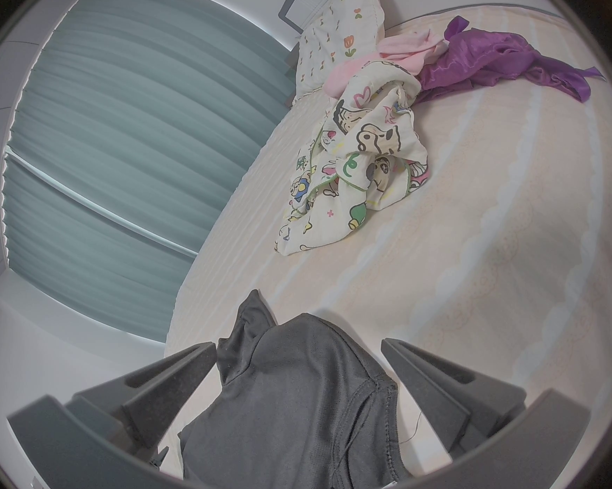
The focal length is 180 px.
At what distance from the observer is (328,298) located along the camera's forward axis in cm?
18.5

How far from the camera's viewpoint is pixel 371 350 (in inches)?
5.06

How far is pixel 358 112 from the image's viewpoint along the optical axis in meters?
0.136

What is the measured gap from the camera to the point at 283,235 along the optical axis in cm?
27.0

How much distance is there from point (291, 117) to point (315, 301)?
92.2 cm

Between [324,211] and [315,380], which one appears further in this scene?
[324,211]

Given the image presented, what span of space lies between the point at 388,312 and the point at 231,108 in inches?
58.65

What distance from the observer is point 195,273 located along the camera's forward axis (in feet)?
2.964

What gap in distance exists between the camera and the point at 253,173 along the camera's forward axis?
0.822 m

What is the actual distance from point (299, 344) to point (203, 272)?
28.69 inches

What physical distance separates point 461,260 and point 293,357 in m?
0.171

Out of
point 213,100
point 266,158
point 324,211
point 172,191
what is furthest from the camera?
point 172,191

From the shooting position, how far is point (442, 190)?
0.141 m

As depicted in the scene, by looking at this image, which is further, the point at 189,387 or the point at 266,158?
the point at 266,158

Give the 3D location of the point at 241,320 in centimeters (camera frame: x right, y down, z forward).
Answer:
(-10.8, 12.7, 27.6)

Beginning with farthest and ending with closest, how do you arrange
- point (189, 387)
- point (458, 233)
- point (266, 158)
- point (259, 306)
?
1. point (266, 158)
2. point (259, 306)
3. point (458, 233)
4. point (189, 387)

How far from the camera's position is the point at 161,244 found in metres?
1.285

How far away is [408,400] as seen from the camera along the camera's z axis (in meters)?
0.091

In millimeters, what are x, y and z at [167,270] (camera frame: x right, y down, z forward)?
(-1297, 231, 1415)

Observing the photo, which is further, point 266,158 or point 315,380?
point 266,158

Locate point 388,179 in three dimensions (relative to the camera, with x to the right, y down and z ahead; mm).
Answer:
(80, -64, 165)

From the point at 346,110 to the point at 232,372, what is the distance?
0.359m

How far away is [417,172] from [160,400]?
9.08 inches
